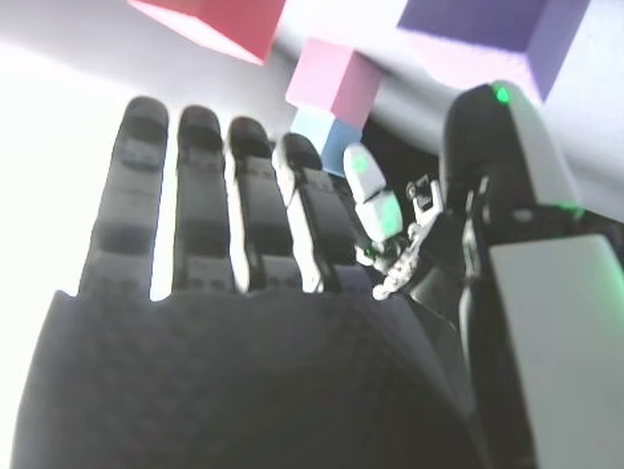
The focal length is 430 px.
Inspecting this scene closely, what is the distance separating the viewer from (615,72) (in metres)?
0.21

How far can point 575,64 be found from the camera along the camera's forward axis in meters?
0.22

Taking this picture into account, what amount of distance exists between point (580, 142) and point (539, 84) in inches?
9.98

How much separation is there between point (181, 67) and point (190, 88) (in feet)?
0.08

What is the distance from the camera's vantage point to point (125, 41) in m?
0.41

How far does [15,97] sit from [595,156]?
0.52 metres

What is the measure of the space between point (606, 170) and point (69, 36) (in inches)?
20.72

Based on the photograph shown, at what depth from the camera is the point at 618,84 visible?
21.9 cm

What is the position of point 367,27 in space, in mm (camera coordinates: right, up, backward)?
(42, 158, -319)

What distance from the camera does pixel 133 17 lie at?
405mm

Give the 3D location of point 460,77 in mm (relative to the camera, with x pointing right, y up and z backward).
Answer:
(64, 68, -180)

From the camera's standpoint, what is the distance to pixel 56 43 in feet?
1.22

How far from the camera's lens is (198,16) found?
8.81 inches

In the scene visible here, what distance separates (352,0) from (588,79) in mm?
157

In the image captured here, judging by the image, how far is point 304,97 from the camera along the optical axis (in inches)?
16.63

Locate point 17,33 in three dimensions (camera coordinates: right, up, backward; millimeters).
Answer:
(-241, 164, -349)

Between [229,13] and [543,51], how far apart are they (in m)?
0.17

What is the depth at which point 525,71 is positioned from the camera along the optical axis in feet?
0.46
